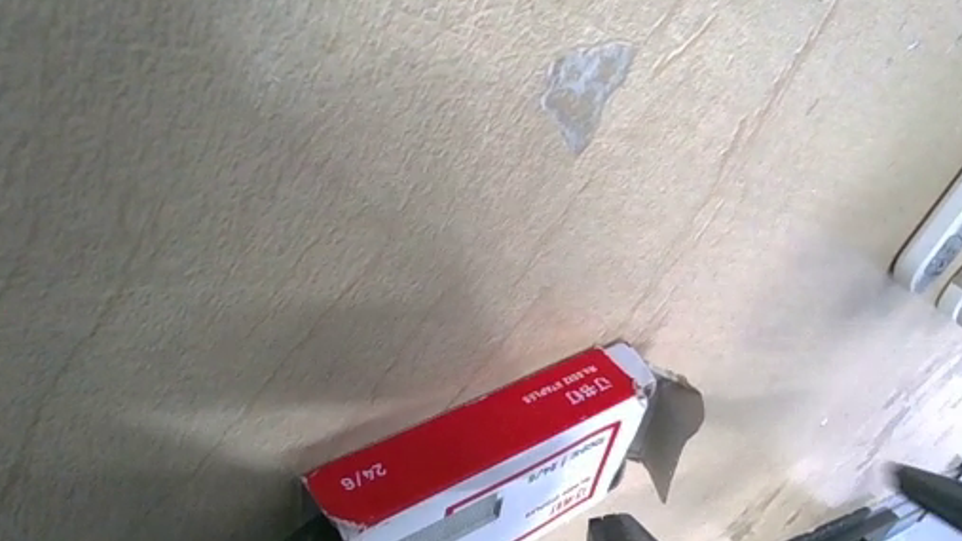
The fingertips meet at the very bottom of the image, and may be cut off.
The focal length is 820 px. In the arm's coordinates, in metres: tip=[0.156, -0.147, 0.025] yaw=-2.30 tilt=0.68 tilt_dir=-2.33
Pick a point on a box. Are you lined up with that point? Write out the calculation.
Box: pixel (450, 494)
Going straight down, the gripper lands at: (463, 515)
Gap right in the image ≈ -0.002 m
Gap up in the image ≈ 0.008 m
Image right, in the arm's axes = (cos(yaw), sin(yaw)) = (cos(-2.30), sin(-2.30)) = (-0.666, -0.746)
Image up, in the arm's axes = (-sin(yaw), cos(yaw)) = (0.746, -0.666)
Move = gap right × image right + gap up × image up = -0.002 × (-0.666, -0.746) + 0.008 × (0.746, -0.666) = (0.007, -0.004) m
New position = tip + move = (0.156, -0.147) + (0.007, -0.004) = (0.163, -0.151) m
Distance to move = √(0.007² + (-0.004)²) = 0.008 m
Lined up (within 0.02 m)? 0.008 < 0.02, so yes
